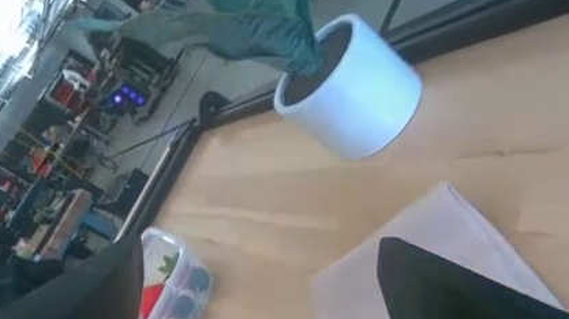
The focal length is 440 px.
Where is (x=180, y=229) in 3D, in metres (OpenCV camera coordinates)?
(-0.148, 0.100, 0.609)

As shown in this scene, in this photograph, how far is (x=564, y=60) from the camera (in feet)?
0.902

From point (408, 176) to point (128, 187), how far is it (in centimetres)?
222.4

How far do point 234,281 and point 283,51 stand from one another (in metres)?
0.219

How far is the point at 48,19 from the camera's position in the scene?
3.729 m

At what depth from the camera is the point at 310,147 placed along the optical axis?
449 mm

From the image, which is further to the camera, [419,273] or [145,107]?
[145,107]

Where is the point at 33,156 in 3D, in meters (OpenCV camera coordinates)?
(-2.233, -0.036, 3.677)

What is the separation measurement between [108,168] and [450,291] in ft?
13.564

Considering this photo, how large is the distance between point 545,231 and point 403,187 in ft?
0.337

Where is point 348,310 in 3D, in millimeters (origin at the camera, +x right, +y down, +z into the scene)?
(36, 87, 257)

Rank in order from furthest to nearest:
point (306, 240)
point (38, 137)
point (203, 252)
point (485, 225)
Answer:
point (38, 137) → point (203, 252) → point (306, 240) → point (485, 225)

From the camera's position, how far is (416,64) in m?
0.389

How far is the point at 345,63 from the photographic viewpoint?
326 mm

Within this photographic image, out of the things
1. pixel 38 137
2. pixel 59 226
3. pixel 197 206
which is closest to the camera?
pixel 197 206

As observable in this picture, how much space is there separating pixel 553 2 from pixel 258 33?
185 millimetres

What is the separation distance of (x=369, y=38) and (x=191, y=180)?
1.418 feet

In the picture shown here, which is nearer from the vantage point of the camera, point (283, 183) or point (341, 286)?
point (341, 286)

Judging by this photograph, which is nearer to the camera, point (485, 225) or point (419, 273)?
point (419, 273)

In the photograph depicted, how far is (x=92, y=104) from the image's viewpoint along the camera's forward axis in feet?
12.857

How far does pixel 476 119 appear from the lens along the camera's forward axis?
0.300m

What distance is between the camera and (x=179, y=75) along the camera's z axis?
4200 millimetres

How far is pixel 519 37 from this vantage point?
12.39 inches
